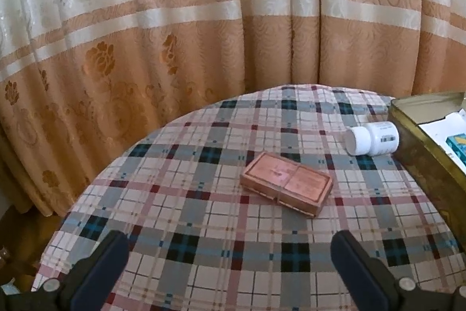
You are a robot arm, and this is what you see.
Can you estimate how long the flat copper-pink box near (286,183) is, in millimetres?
The true length of the flat copper-pink box near (286,183), not its pixel size, is 73 mm.
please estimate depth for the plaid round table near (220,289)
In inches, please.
In this image, the depth of the plaid round table near (220,289) is roughly 6 in.
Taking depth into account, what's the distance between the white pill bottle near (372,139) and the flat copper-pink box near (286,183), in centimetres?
As the crow flies, the white pill bottle near (372,139) to the flat copper-pink box near (286,183) is 11 cm.
